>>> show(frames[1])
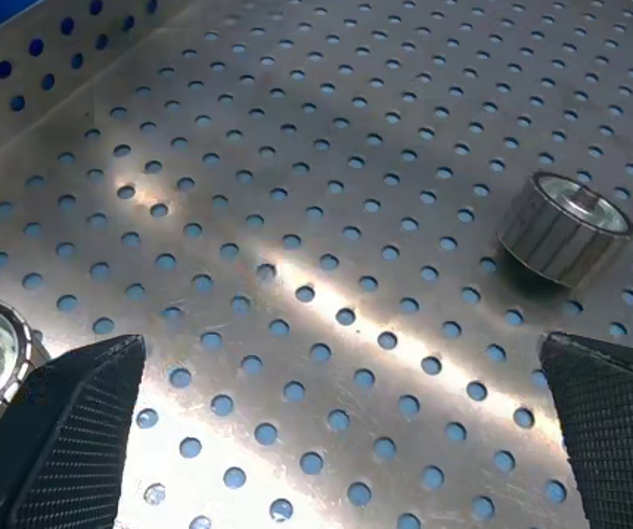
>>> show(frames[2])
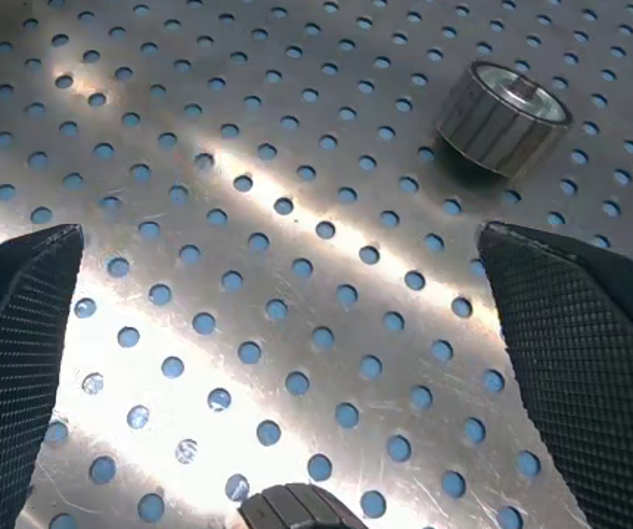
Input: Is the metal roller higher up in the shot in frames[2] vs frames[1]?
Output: yes
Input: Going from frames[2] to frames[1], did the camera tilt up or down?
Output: up
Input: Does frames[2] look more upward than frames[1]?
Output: no
